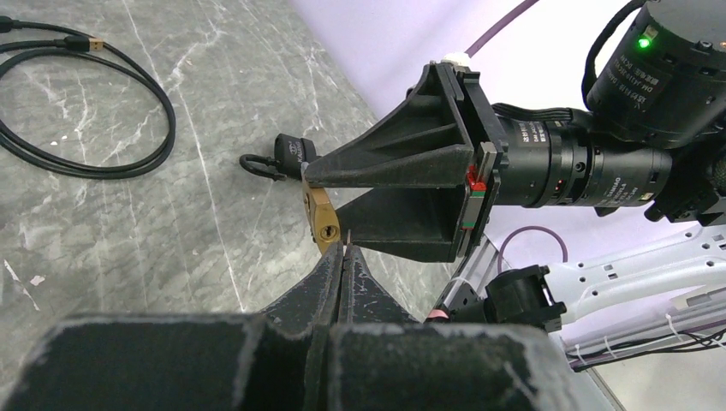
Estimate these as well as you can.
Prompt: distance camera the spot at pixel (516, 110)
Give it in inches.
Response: 8.5 inches.

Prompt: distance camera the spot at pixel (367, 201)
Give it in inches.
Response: 8.9 inches.

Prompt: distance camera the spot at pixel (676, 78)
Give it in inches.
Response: 6.3 inches.

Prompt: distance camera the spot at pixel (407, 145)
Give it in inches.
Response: 7.7 inches.

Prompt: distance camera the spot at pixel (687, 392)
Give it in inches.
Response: 32.6 inches.

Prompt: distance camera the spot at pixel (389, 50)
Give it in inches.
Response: 29.1 inches.

